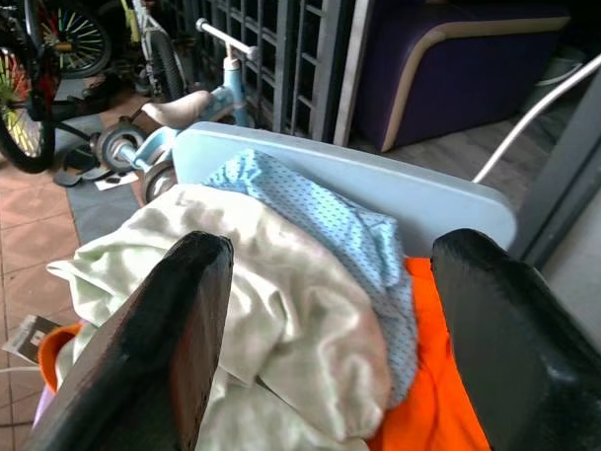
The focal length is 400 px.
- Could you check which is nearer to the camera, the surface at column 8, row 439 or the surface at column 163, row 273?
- the surface at column 163, row 273
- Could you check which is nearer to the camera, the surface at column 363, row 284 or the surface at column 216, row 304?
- the surface at column 216, row 304
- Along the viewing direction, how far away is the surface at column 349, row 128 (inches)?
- about 53.5 in
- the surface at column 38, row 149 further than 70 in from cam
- nope
